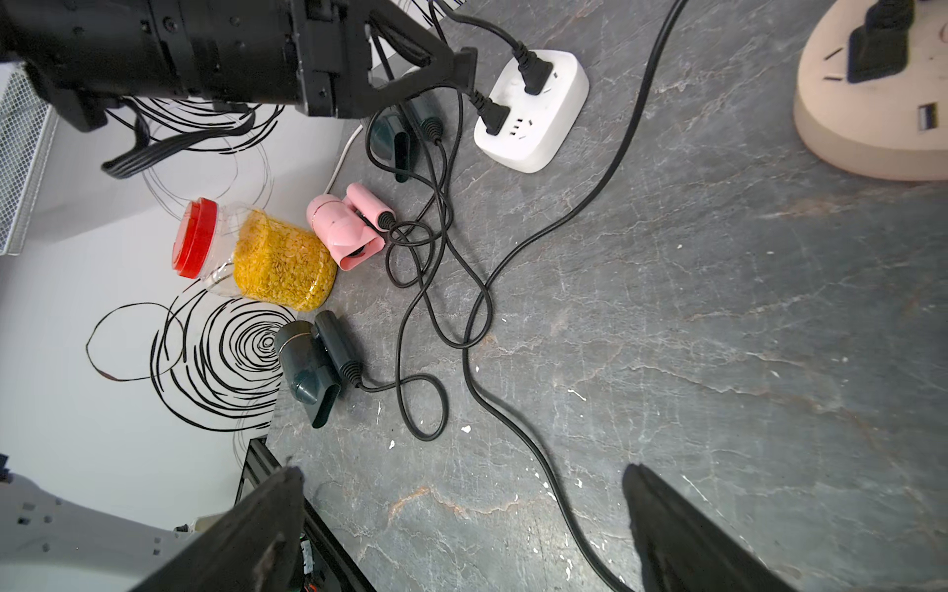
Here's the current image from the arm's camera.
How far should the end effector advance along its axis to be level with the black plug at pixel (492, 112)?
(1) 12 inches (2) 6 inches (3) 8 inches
1
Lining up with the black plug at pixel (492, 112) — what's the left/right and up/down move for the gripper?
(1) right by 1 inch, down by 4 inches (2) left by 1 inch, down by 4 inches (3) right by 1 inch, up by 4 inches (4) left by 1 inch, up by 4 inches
3
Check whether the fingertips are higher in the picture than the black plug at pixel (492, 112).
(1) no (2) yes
1
